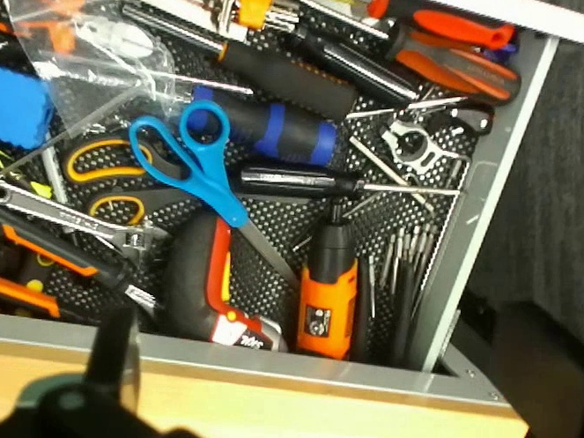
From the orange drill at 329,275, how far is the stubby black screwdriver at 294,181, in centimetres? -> 9
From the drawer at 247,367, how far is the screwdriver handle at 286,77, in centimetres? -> 23
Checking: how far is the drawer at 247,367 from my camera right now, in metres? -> 0.53
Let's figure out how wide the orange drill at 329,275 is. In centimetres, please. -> 5
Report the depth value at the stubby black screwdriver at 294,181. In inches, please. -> 21
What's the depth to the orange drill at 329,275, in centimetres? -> 57
